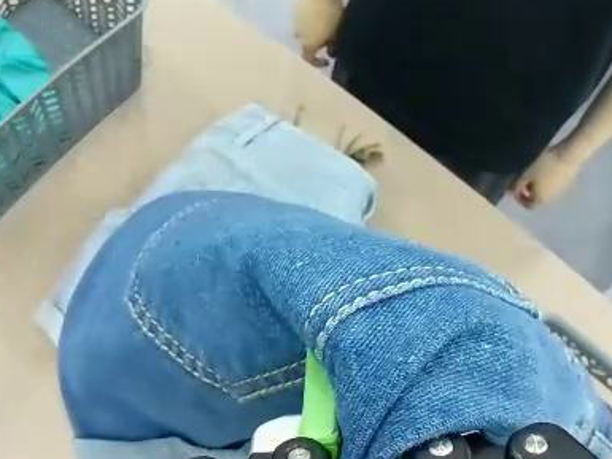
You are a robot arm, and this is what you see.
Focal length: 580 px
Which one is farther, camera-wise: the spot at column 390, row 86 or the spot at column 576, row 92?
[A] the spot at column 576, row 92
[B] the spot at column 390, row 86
B
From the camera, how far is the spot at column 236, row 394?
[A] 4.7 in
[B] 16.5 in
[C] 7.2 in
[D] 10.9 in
C
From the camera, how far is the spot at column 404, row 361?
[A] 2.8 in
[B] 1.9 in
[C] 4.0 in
C
